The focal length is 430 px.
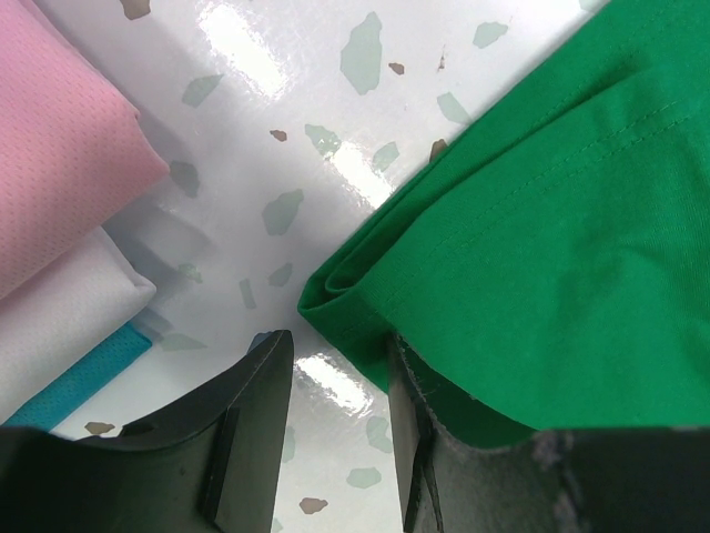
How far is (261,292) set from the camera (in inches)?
5.71

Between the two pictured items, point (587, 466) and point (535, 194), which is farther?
point (535, 194)

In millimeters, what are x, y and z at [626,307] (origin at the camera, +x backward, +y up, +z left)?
(-163, -14, -101)

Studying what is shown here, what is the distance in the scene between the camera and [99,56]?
0.118 meters

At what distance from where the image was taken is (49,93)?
0.077 m

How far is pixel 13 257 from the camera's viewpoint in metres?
0.082

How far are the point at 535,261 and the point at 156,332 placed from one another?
133 mm

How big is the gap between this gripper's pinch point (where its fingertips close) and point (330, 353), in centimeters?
1.0

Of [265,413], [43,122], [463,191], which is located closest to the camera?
[43,122]

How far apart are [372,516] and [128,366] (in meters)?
0.115

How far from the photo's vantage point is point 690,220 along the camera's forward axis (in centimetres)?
15.5

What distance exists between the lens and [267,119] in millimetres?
130

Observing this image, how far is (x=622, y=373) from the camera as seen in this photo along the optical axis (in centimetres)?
17.2

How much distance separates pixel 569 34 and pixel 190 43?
11.9 centimetres

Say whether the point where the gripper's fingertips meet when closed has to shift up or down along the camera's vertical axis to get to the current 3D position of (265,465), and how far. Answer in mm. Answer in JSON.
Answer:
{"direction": "down", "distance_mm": 22}

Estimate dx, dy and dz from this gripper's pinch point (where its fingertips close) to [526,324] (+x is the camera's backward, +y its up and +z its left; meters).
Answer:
(-0.015, 0.004, -0.070)

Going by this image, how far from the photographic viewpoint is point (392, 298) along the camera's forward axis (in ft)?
0.493

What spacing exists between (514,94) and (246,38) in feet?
0.279

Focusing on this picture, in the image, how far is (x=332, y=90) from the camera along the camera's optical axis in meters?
0.131

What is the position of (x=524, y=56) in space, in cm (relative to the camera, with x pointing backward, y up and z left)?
(-13.9, 6.9, -5.3)

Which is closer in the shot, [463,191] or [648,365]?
[463,191]

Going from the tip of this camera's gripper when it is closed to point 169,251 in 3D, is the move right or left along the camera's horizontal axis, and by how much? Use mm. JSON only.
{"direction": "left", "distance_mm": 53}

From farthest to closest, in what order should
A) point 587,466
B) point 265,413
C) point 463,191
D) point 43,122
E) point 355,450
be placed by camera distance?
point 355,450 > point 463,191 > point 265,413 > point 43,122 > point 587,466

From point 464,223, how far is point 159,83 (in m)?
0.103

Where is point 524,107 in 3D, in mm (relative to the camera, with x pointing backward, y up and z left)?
(-141, 54, -53)

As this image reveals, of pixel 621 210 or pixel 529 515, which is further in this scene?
pixel 621 210

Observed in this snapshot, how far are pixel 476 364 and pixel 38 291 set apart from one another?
139 mm
